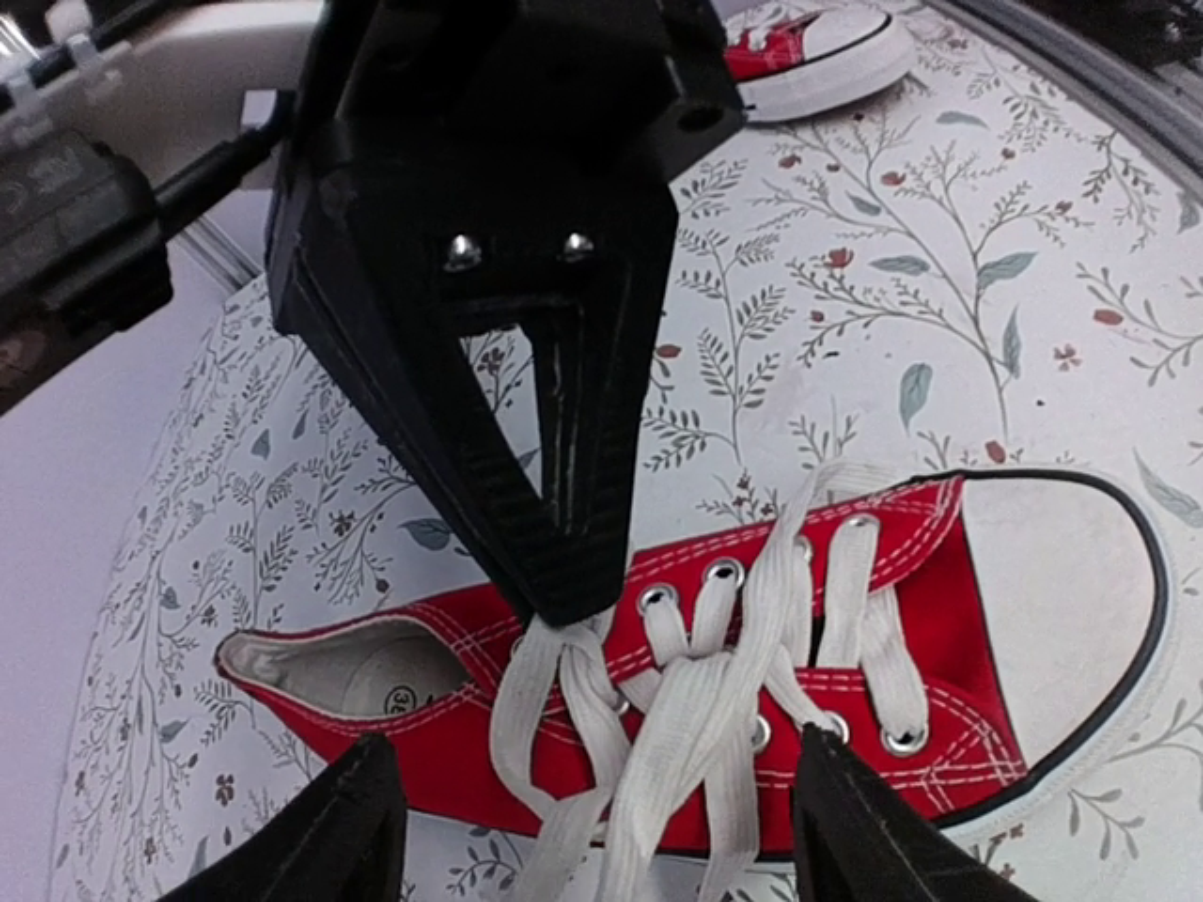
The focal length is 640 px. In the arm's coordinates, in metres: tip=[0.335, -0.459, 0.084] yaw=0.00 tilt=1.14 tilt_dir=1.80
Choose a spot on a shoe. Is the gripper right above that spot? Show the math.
Shoe: pixel (963, 621)
Spot straight below the gripper: (642, 777)
Error right in the picture ~ 0.063 m
Error up in the picture ~ 0.024 m
Picture right, in the arm's axes = (cos(yaw), sin(yaw)) = (cos(0.00), sin(0.00)) = (1.000, 0.000)
Picture up, in the arm's axes = (-sin(yaw), cos(yaw)) = (0.000, 1.000)
Move = error right * picture right + error up * picture up = 0.063 * (1.000, 0.000) + 0.024 * (0.000, 1.000) = (0.063, 0.024) m
Target = tip + move = (0.335, -0.459) + (0.063, 0.024) = (0.398, -0.435) m
Length of the move = sqrt(0.063**2 + 0.024**2) = 0.067 m
Lined up (within 0.02 m)? 0.067 >= 0.02, so no
